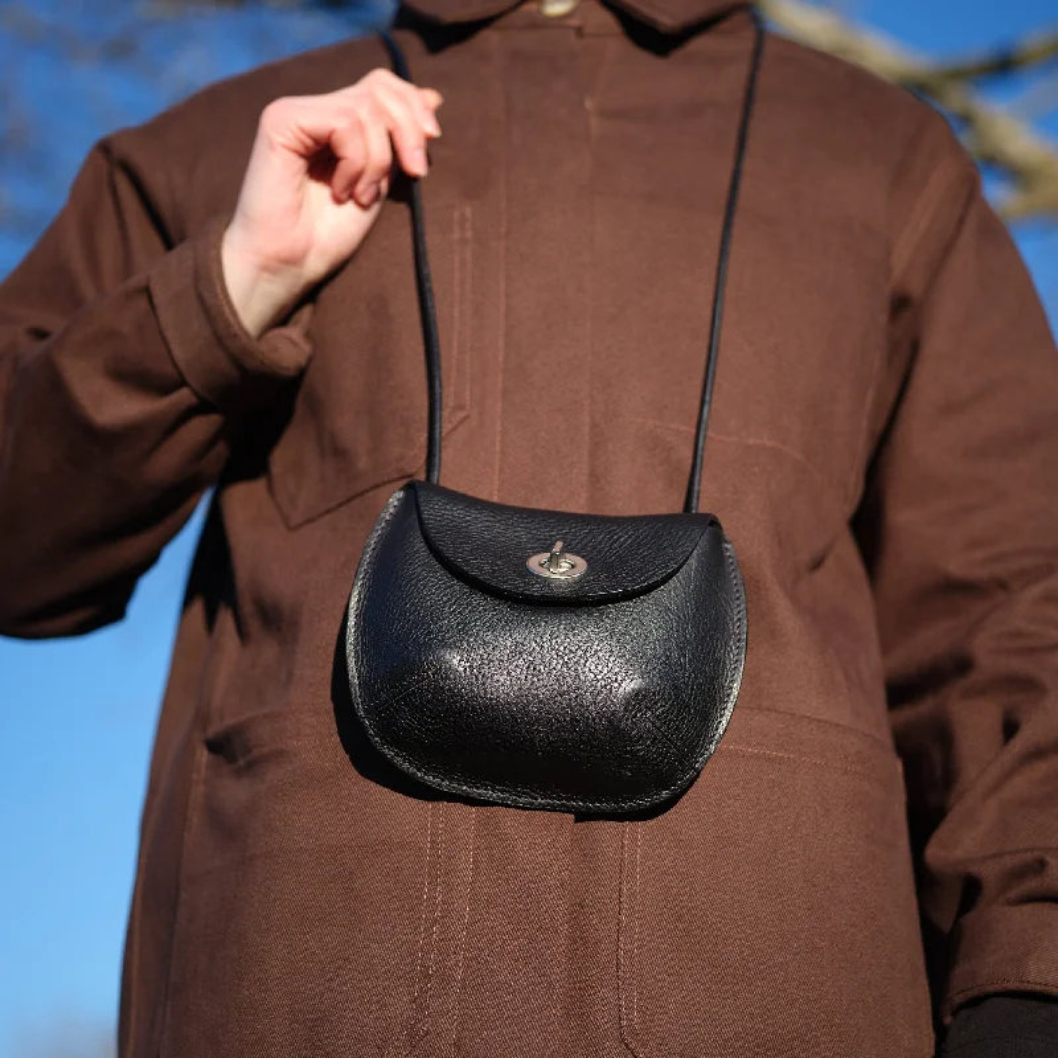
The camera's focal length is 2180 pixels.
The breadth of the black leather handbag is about 6.9 inches.
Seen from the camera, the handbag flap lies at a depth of 39.3 inches.
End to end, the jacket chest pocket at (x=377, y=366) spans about 7.2 inches.
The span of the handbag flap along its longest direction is 5.3 inches.
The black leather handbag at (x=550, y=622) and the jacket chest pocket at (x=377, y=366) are 8.7 inches apart.
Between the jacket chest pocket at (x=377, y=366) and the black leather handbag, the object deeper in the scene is the jacket chest pocket.
